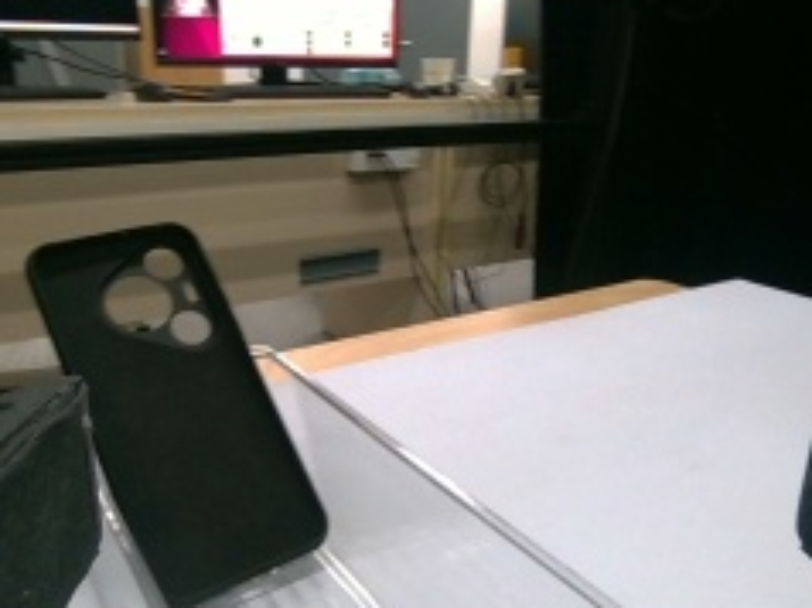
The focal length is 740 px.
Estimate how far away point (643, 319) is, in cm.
61.7
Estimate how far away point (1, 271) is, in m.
1.364
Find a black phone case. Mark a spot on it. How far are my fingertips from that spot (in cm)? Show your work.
Where the fingertips would meet: pixel (430, 406), depth ≈ 11.4 cm
Black phone case: pixel (223, 510), depth ≈ 30.5 cm
Ahead = object depth − fingertip depth = 30.5 − 11.4 = 19.1 cm
Right of the fingertips ≈ -6.9 cm
Down from the fingertips ≈ 5.5 cm
Straight-line distance = √(ahead² + right² + down²) = √(19.1² + (-6.9)² + 5.5²) = 21.0 cm
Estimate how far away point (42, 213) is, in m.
1.366
